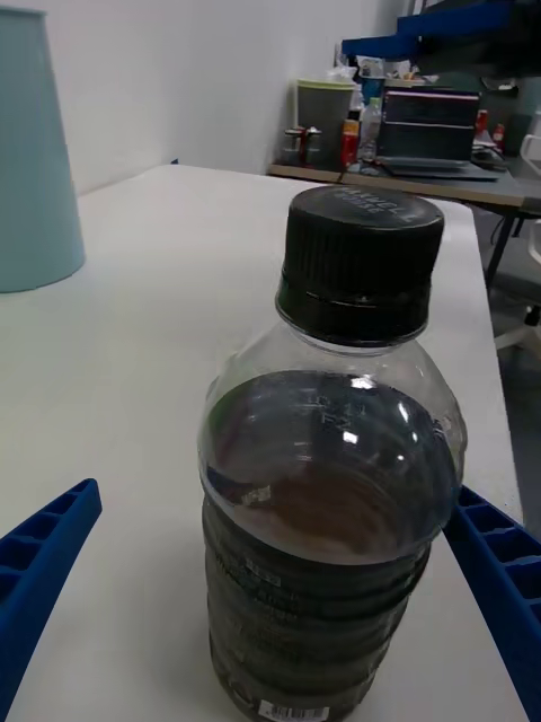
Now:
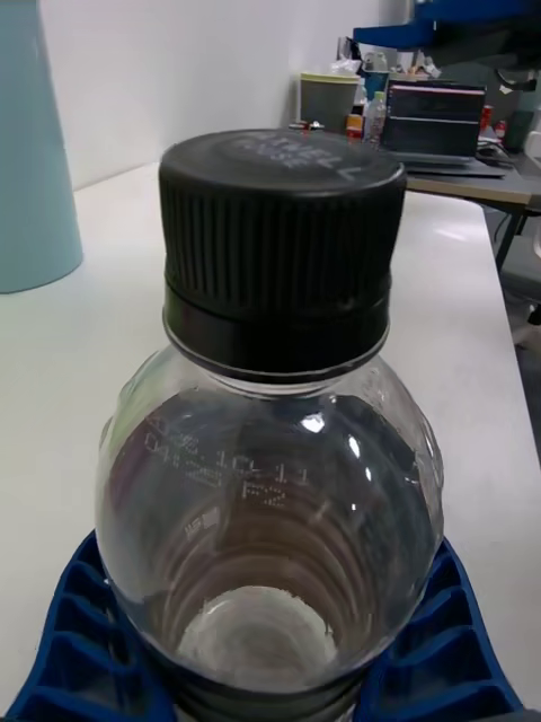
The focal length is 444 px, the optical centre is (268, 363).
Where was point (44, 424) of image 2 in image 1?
[50, 414]
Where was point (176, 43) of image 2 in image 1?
[175, 51]
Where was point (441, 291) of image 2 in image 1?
hidden
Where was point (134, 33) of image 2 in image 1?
[134, 42]
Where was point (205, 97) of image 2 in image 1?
[203, 103]
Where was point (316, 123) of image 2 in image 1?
[313, 129]
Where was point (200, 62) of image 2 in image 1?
[198, 70]
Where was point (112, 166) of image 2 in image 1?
[112, 171]
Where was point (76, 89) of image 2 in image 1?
[77, 97]
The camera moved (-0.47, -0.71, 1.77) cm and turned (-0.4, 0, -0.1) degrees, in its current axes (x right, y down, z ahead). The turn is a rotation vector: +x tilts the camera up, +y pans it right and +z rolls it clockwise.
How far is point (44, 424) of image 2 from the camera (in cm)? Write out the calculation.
Match in image 1: (50, 414)
Lens distortion: small
With the camera's turn undone = (50, 414) rotated by (0.4, 0, 0.1) degrees = (50, 410)
Disparity in y = 410 − 424 = -14 px
Pixels from centre = 410 − 363 = 47 px
Depth = (focal length × move down − pixels from centre × move ahead) ÷ disparity = (444 × (-0.71) − 47 × 1.77) ÷ (-14) = (-315.24 − 83.19) ÷ (-14) = -398.43 ÷ (-14) = 28.5 cm
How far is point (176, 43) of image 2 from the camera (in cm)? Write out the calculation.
Match in image 1: (175, 51)
Lens distortion: small
With the camera's turn undone = (175, 51) rotated by (0.4, 0, 0.1) degrees = (175, 46)
Disparity in y = 46 − 43 = 3 px, too small to triangulate
Estimated depth ≈ 80.9 cm
